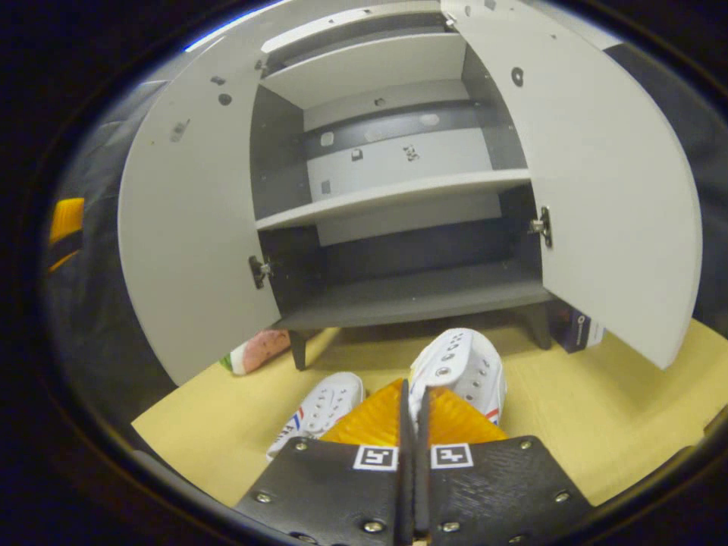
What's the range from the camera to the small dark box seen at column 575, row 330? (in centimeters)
26.7
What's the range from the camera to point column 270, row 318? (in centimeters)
41.6
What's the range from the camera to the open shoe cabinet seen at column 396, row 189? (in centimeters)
32.5
